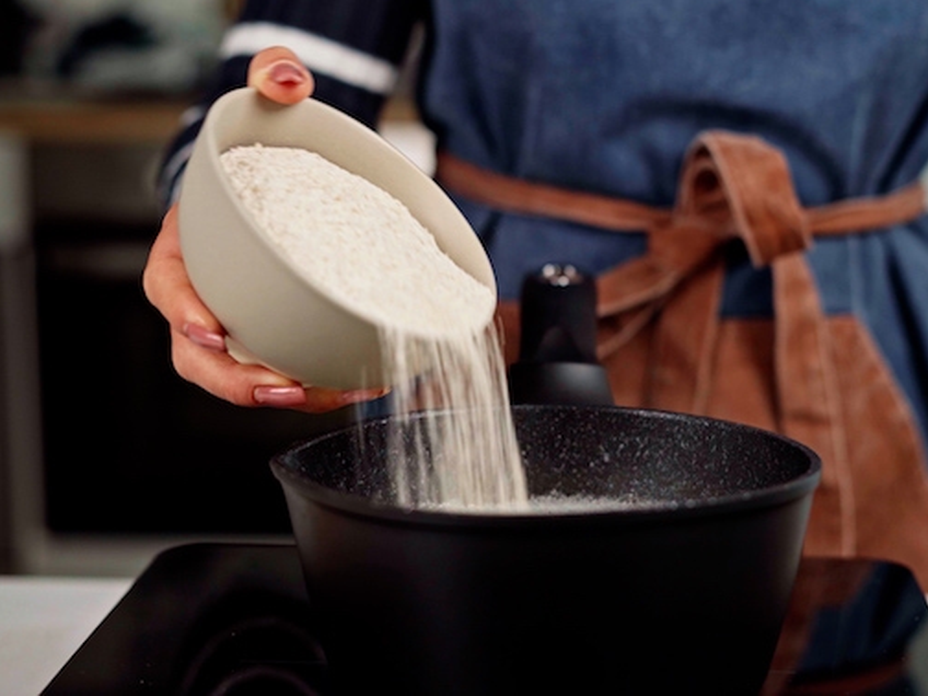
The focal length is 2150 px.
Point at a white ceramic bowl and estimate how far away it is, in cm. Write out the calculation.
Position in the image: (267, 273)
Edge pixels: (245, 89), (348, 387)
Size in the image = sqrt((348 - 245)^2 + (387 - 89)^2) = 315 px
Actual size: about 11.9 cm
Distance = focal length * actual size / size in the image = 2150 * 11.9 / 315 = 81.2 cm
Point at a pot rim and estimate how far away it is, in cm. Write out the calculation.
Position in the image: (551, 516)
Edge pixels: (286, 488), (816, 483)
Size in the image = sqrt((816 - 286)^2 + (488 - 483)^2) = 530 px
Actual size: about 17.9 cm
Distance = focal length * actual size / size in the image = 2150 * 17.9 / 530 = 72.6 cm
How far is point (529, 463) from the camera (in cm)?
87.0
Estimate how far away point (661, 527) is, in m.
0.714
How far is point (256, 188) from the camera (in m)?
0.824
